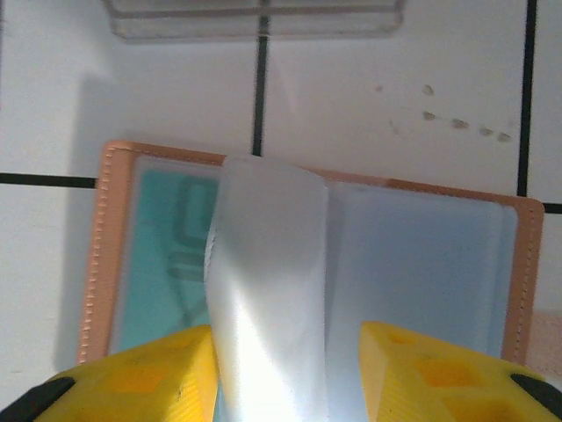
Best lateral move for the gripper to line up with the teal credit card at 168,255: left.
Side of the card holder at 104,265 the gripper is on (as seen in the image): right
